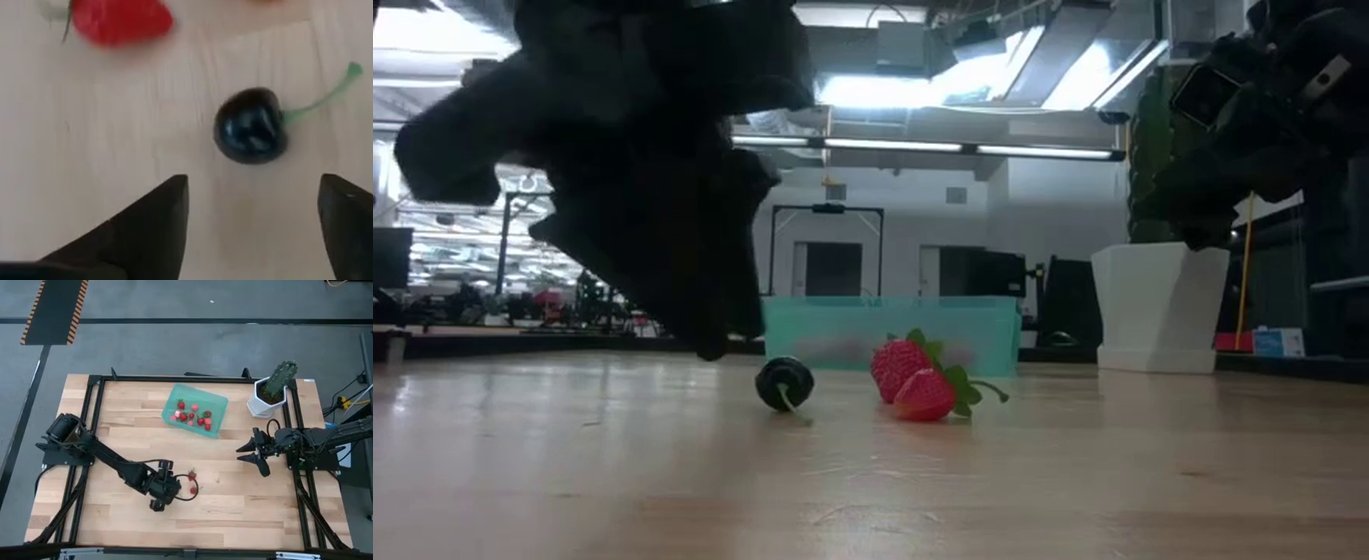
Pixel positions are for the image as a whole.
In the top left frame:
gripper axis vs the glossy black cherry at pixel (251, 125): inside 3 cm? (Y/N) Y.
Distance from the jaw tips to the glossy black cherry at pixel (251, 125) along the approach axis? Roughly 1.0 in.
